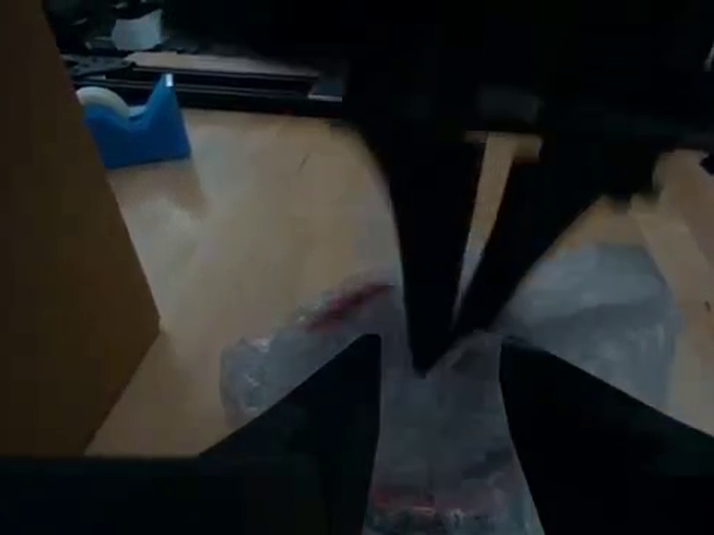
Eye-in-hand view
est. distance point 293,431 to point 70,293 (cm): 20
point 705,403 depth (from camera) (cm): 26
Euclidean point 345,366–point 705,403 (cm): 27
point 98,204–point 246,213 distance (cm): 17
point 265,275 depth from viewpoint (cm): 35
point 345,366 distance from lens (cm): 9
